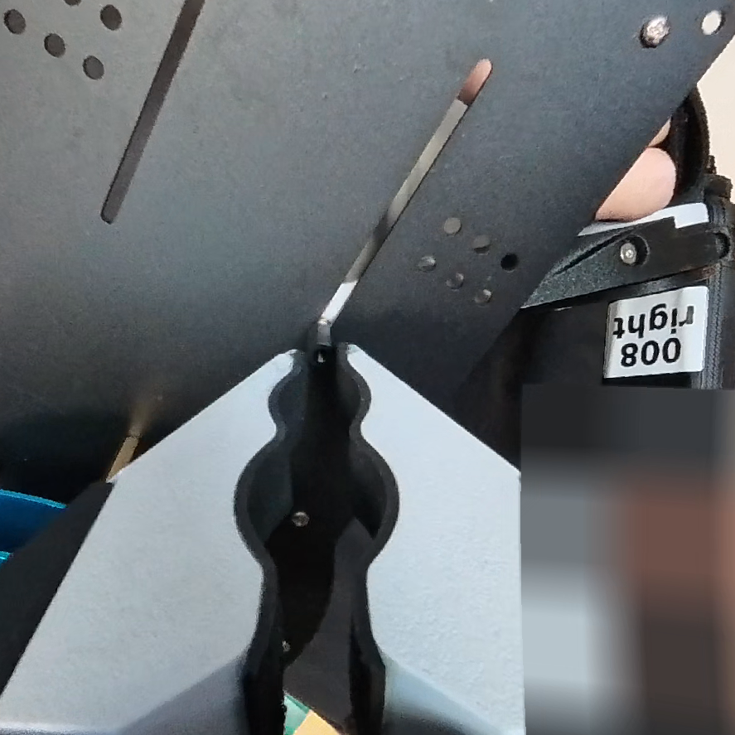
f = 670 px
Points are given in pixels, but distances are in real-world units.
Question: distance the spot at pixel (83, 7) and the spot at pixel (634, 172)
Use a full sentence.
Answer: Measured point to point, the spot at pixel (83, 7) and the spot at pixel (634, 172) are 14.8cm apart.

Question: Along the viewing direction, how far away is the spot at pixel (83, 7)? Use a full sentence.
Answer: The spot at pixel (83, 7) has a depth from the camera of 13.0cm.

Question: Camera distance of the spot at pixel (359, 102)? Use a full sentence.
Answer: The distance from the camera to the spot at pixel (359, 102) is 13.9cm.

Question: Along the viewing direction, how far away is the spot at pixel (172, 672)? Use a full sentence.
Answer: Along the camera's viewing axis, the spot at pixel (172, 672) is 6.6cm out.

